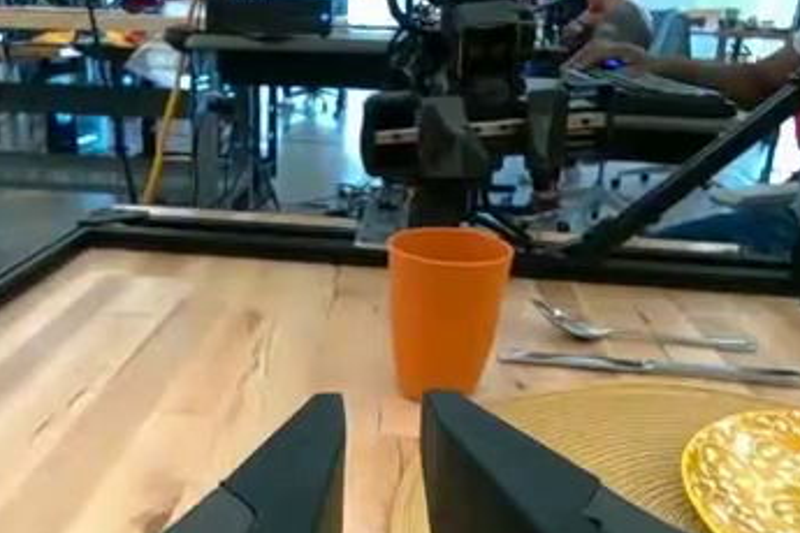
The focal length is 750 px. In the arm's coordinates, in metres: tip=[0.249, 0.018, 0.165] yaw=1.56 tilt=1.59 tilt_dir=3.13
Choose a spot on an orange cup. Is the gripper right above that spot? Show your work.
Orange cup: pixel (441, 281)
Where the gripper would land: below the image
Error right in the image ≈ 0.065 m
Error up in the image ≈ 0.329 m
Image right, in the arm's axes = (cos(yaw), sin(yaw)) = (cos(1.56), sin(1.56)) = (0.011, 1.000)
Image up, in the arm's axes = (-sin(yaw), cos(yaw)) = (-1.000, 0.011)
Move = error right × image right + error up × image up = 0.065 × (0.011, 1.000) + 0.329 × (-1.000, 0.011) = (-0.328, 0.069) m
Goal = tip + move = (0.249, 0.018) + (-0.328, 0.069) = (-0.079, 0.087) m
Distance to move = √((-0.328)² + 0.069²) = 0.335 m
Lined up (within 0.02 m)? 0.335 ≥ 0.02, so no
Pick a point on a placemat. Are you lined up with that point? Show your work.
Placemat: pixel (617, 427)
Where the gripper would land: below the image
Error right in the image ≈ 0.182 m
Error up in the image ≈ 0.319 m
Image right, in the arm's axes = (cos(yaw), sin(yaw)) = (cos(1.56), sin(1.56)) = (0.011, 1.000)
Image up, in the arm's axes = (-sin(yaw), cos(yaw)) = (-1.000, 0.011)
Move = error right × image right + error up × image up = 0.182 × (0.011, 1.000) + 0.319 × (-1.000, 0.011) = (-0.317, 0.186) m
Goal = tip + move = (0.249, 0.018) + (-0.317, 0.186) = (-0.068, 0.204) m
Distance to move = √((-0.317)² + 0.186²) = 0.368 m
Lined up (within 0.02 m)? 0.368 ≥ 0.02, so no
